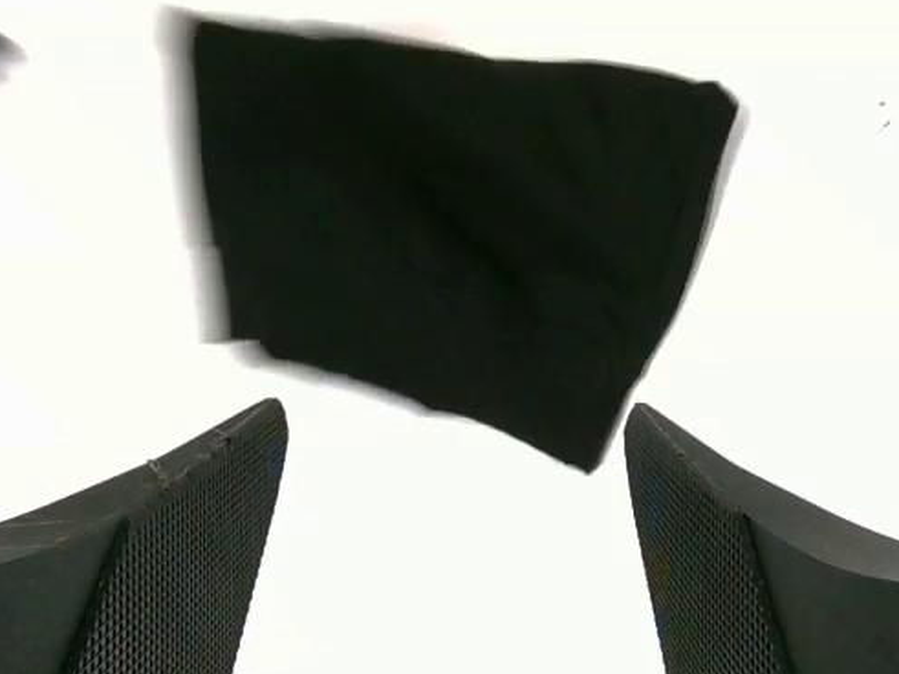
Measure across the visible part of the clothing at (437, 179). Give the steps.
True size ≈ 21.7 cm
Endpoints: (394, 392), (464, 53)
Apparent size = √((464 - 394)² + (392 - 53)²) = 346 px
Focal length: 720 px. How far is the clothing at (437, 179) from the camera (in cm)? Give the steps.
Distance = focal length · true size / apparent size = 720 · 21.7 / 346 = 45.2 cm
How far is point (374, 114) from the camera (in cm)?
46.9
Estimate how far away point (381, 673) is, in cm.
46.4
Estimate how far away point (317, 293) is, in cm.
48.8
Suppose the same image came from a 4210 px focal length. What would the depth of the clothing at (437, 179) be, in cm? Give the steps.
Distance = focal length · true size / apparent size = 4210 · 21.7 / 346 = 264.0 cm
